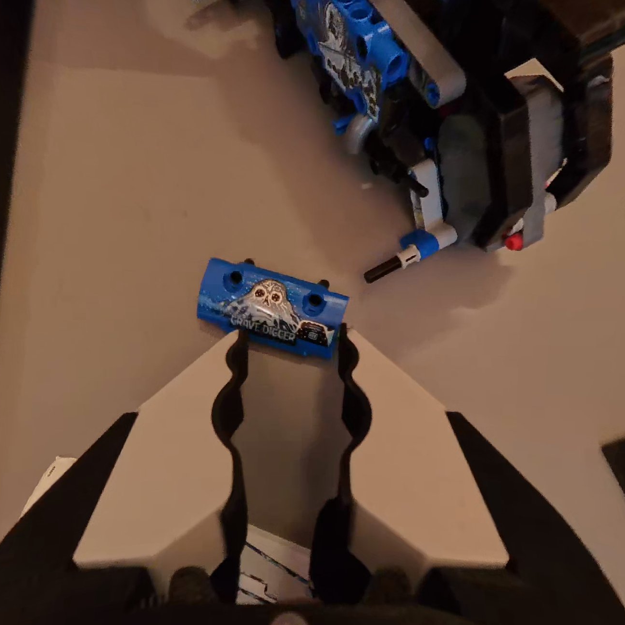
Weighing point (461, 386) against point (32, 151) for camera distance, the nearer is point (461, 386).
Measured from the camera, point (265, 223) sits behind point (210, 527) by 0.11 m.
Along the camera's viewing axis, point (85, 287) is 0.17 m out.
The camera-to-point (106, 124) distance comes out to 0.19 m.
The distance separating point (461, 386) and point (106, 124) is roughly 0.19 m.
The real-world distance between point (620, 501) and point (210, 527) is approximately 0.16 m.
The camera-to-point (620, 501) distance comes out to 0.14 m.
